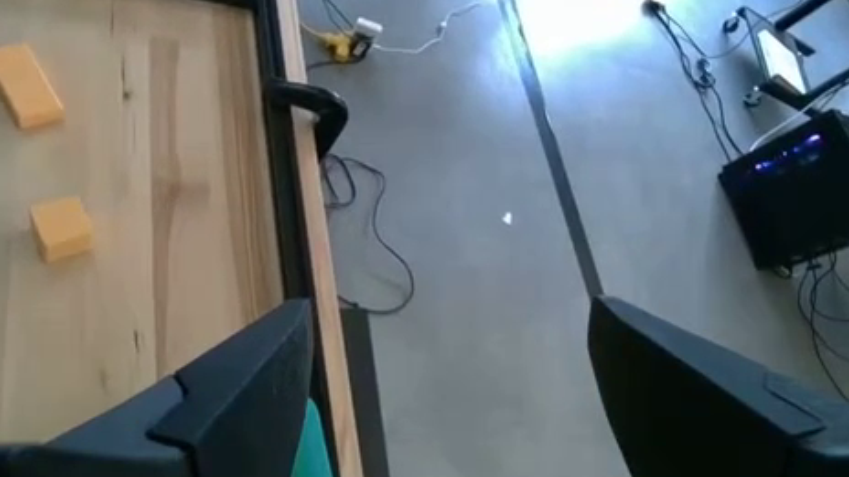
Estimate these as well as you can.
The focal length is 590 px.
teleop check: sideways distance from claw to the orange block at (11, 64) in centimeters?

left by 29 cm

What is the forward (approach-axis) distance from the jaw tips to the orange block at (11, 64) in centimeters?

34 cm

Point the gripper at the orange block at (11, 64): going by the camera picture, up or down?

up

